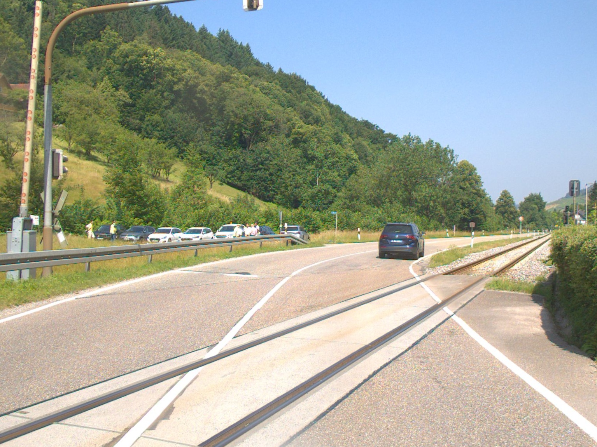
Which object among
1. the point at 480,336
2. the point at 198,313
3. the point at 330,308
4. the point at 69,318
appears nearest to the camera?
the point at 480,336

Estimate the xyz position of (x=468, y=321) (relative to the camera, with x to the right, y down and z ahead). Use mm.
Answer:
(2600, 1426, 9548)

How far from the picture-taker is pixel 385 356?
6.91 meters

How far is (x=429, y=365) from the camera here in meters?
6.61

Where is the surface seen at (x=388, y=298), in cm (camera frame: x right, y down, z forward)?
(176, 140, 1230)

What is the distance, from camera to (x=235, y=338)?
786cm

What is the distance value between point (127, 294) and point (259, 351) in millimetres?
5393

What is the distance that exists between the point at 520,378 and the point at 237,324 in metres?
4.22

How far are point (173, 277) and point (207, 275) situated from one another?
4.15 feet

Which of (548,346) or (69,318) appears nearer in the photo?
(548,346)

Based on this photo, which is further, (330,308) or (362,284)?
(362,284)

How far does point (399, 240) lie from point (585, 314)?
18.0m

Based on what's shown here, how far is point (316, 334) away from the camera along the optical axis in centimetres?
818

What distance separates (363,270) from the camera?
62.5 feet

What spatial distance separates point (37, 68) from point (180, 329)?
23.3 feet

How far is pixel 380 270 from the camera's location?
750 inches

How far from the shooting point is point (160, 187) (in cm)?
6599

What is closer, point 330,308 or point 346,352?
point 346,352

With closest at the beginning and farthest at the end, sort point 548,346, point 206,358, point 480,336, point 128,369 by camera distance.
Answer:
point 128,369 → point 206,358 → point 548,346 → point 480,336

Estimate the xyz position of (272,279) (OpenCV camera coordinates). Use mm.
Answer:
(-658, 1322, 15585)

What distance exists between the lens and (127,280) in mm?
14004

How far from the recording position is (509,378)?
6.00m

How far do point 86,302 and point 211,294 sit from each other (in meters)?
2.48
